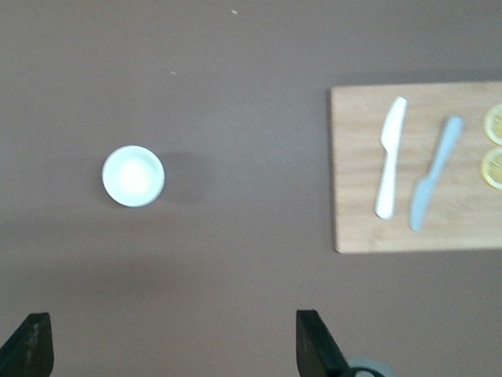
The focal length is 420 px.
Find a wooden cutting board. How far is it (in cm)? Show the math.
Position in the image: (471, 216)
Edges: (435, 84), (440, 249)
Size in the image = sqrt((440 - 435)**2 + (249 - 84)**2) = 165 px
True size ~ 23.8 cm
Depth = focal length * true size / size in the image = 420 * 23.8 / 165 = 60.6 cm
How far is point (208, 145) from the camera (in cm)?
60.9
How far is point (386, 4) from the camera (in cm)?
60.5
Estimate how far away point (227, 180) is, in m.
0.61
